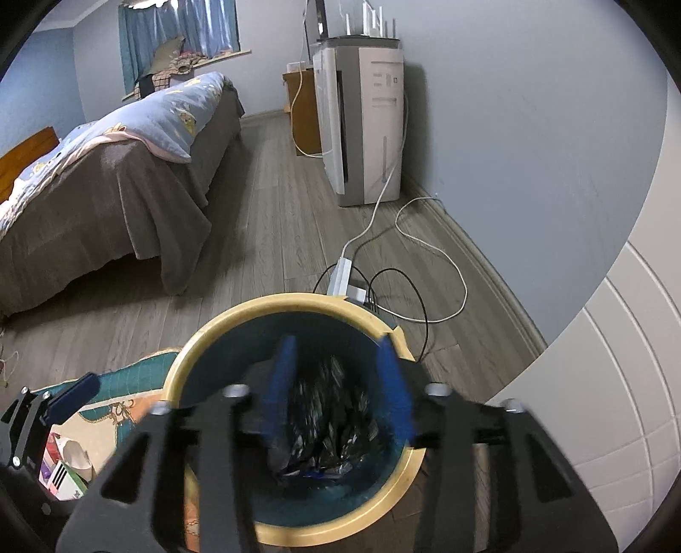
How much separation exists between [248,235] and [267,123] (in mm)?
2014

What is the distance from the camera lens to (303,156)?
4.443 ft

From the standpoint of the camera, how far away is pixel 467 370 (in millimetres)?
473

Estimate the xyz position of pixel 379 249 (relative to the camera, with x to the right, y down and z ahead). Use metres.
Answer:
(0.123, -0.085, 0.752)

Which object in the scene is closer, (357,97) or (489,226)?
(489,226)

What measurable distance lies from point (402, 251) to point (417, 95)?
525mm

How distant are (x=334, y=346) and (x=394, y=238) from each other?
0.54 m

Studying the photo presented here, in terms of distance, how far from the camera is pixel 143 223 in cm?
53.0

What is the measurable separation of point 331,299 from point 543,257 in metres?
0.43

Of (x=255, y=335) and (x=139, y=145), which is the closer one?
(x=255, y=335)

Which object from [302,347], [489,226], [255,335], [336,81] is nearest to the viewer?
[255,335]

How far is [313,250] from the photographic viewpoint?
0.77m

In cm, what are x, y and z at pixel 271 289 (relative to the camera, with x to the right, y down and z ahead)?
(-17.0, 2.9, 66.9)

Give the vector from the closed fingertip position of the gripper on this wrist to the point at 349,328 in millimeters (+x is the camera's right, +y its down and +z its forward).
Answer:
(12, 17, 151)

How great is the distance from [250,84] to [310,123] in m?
1.82

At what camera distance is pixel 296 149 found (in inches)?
57.26

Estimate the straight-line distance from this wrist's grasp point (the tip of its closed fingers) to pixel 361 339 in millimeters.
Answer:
152

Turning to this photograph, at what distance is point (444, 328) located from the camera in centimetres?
55.2

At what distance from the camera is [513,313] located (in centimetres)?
49.6

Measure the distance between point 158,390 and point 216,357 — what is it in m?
0.09

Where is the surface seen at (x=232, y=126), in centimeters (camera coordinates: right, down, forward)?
(-74.1, -107.4, 152.7)

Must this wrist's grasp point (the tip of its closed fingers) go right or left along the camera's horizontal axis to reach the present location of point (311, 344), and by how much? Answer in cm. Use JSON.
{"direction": "left", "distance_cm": 3.3}

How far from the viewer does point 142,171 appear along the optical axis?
48.3 centimetres

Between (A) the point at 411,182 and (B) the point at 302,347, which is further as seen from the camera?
(A) the point at 411,182

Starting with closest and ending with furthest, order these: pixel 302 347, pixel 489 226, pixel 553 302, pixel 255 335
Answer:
pixel 255 335
pixel 302 347
pixel 553 302
pixel 489 226

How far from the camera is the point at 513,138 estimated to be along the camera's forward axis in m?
0.38

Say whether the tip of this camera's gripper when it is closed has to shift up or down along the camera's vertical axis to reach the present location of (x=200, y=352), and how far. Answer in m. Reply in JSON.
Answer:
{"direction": "down", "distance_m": 0.046}
